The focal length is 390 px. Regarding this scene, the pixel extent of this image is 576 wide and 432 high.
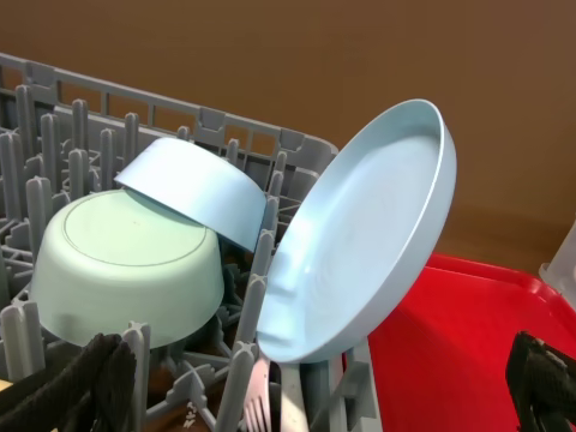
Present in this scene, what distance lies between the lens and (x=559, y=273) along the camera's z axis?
487 mm

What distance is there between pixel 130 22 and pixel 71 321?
0.438 metres

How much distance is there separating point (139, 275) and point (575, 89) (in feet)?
2.201

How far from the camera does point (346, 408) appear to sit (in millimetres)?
197

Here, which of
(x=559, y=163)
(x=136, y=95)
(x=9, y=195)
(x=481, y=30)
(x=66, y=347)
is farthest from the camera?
(x=559, y=163)

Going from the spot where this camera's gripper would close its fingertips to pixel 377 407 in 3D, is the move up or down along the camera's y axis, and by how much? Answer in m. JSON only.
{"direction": "down", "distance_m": 0.050}

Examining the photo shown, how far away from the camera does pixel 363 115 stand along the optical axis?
1.921 ft

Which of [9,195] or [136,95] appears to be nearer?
[9,195]

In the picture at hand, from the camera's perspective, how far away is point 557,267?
49.2cm

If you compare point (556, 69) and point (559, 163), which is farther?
point (559, 163)

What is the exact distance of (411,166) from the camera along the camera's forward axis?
248 mm

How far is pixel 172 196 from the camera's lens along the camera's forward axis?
25.9 cm

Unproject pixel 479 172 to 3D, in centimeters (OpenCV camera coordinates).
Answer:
(32.6, -7.5, 63.7)

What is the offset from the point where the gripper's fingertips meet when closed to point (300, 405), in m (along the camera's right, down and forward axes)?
(0.000, 0.074, 0.127)

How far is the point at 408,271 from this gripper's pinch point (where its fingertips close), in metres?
0.087

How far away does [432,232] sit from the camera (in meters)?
0.170

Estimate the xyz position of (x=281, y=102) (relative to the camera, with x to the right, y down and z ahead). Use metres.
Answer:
(-0.009, -0.166, 0.574)

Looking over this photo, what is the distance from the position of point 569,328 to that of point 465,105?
34.4 cm

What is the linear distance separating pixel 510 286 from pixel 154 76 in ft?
1.798

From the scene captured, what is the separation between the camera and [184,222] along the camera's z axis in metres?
0.261

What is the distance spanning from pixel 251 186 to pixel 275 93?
0.316m

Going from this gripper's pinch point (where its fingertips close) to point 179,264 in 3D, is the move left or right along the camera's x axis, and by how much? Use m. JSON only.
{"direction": "left", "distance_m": 0.068}

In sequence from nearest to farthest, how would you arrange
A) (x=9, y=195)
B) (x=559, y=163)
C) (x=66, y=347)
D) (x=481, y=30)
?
(x=66, y=347)
(x=9, y=195)
(x=481, y=30)
(x=559, y=163)

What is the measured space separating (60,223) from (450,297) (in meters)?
0.370

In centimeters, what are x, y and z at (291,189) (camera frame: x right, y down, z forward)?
(0.5, -3.3, 48.1)

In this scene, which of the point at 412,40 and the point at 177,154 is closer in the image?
the point at 177,154

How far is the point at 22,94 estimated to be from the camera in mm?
418
